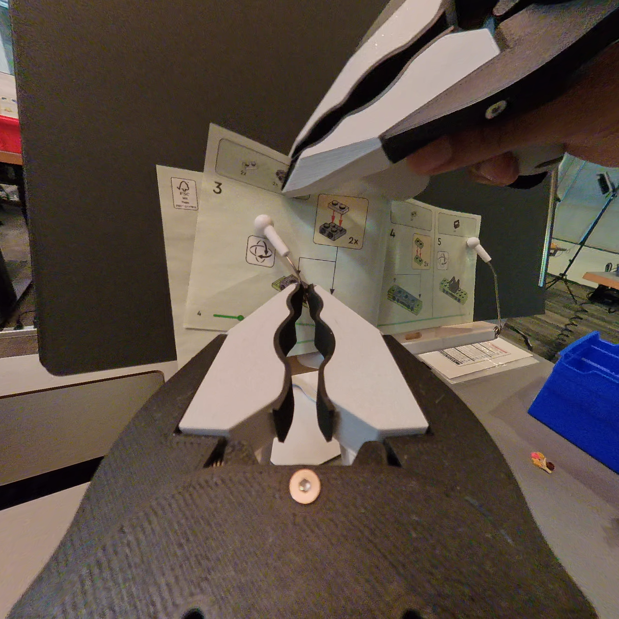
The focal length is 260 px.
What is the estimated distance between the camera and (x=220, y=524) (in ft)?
0.148

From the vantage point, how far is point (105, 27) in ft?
0.355

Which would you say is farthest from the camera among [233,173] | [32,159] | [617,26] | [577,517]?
[577,517]

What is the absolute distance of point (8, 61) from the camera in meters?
3.512

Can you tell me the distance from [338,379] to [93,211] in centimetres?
12.2

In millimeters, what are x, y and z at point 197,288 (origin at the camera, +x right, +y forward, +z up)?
(-56, 131, 11)

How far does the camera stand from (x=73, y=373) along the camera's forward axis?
109mm

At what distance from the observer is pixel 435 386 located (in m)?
0.075

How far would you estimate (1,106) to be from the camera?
2566 millimetres

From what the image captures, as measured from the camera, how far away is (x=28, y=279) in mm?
1638

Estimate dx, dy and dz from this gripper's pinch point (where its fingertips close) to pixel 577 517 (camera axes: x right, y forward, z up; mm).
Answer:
(259, 98, -216)

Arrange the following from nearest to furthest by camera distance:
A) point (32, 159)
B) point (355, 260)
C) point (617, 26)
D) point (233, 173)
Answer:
point (617, 26)
point (32, 159)
point (233, 173)
point (355, 260)

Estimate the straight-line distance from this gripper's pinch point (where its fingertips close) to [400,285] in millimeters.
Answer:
85

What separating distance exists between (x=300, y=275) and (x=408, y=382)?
0.096m

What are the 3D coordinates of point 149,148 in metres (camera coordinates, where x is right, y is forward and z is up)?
(-0.073, 0.119, 0.073)

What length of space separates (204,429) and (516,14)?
0.150m

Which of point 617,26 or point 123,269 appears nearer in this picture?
point 617,26

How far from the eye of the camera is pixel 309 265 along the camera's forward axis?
15.7 centimetres

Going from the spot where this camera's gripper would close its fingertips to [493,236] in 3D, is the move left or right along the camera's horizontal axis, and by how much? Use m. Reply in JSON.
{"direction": "right", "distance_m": 0.185}

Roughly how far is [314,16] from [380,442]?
22.4cm

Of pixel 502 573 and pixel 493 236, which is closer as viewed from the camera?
pixel 502 573

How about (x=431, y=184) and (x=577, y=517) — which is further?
(x=577, y=517)

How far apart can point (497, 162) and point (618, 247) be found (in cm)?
727.7

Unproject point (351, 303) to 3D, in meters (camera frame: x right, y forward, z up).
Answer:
(0.028, 0.170, 0.004)

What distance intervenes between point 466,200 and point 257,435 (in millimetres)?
262

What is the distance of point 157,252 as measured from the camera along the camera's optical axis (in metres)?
0.122

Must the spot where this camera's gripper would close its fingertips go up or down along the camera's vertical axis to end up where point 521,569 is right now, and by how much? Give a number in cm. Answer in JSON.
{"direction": "down", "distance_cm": 5.5}
